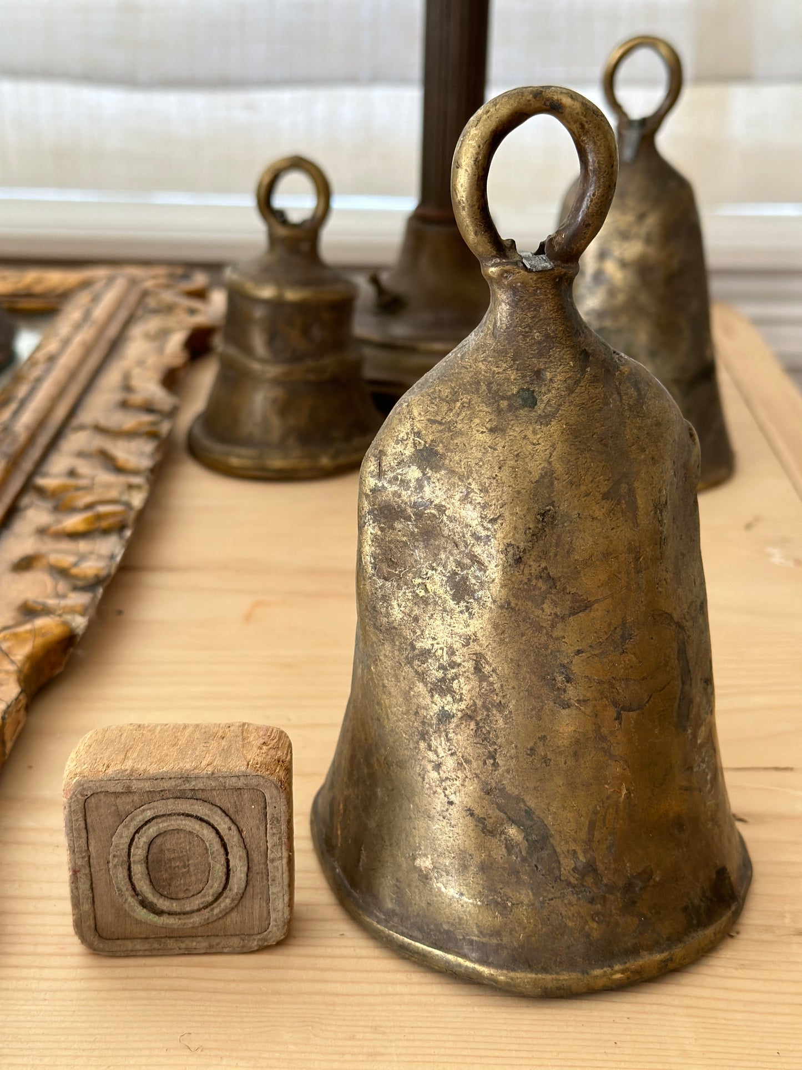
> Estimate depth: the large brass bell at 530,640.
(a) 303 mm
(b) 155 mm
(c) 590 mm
a
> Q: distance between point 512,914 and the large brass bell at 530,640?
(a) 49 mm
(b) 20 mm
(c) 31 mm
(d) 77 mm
a
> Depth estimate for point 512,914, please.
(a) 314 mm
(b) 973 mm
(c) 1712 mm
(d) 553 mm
a
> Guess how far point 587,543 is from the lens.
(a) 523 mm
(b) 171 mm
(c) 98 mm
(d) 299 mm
d
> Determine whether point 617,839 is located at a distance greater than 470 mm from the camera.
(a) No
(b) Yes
a
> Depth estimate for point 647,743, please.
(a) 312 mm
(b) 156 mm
a
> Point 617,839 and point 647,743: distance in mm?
18 mm
